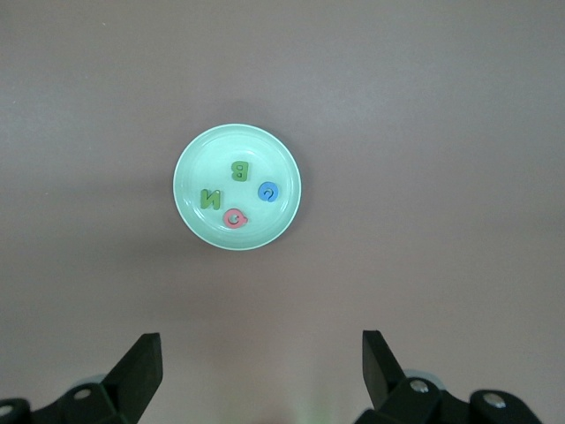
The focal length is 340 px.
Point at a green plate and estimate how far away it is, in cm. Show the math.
Position in the image: (236, 181)
Edge pixels: (173, 186), (300, 186)
Size in pixels = 300 - 173 = 127 px
Real size: about 19.8 cm
Distance = focal length * real size / size in pixels = 340 * 19.8 / 127 = 53.0 cm
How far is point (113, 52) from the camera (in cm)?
50.5
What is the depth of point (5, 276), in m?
0.58
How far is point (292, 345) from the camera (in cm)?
62.1
